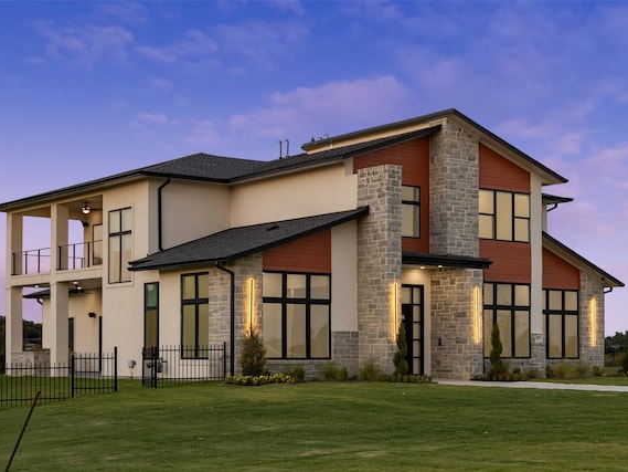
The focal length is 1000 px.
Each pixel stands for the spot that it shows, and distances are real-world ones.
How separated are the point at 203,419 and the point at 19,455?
4.88m

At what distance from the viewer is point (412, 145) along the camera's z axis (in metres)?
33.9

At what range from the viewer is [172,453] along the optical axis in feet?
53.2

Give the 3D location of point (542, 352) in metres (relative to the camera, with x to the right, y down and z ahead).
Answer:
(8.32, 4.22, 36.31)

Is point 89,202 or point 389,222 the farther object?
point 89,202

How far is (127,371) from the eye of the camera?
3522 cm

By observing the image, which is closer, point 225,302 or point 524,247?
point 225,302

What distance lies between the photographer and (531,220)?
36.7m

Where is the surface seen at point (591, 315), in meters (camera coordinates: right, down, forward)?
(10.89, 3.12, 39.18)

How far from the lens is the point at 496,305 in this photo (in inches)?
1389

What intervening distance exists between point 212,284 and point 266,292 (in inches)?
66.1

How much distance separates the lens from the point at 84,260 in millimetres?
41630

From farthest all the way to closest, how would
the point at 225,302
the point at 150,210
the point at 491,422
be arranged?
1. the point at 150,210
2. the point at 225,302
3. the point at 491,422

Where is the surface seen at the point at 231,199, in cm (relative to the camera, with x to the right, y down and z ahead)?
(-313, -138, 3769)

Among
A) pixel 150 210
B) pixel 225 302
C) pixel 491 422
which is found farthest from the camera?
pixel 150 210

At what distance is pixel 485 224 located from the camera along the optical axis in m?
35.3

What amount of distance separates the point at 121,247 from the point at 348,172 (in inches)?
373

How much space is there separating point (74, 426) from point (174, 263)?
444 inches

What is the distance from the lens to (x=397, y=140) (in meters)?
33.2

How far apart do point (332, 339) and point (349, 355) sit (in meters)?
0.78

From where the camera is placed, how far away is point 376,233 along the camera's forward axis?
31265 mm

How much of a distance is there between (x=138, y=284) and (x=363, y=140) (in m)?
9.89

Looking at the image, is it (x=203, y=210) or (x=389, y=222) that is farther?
(x=203, y=210)
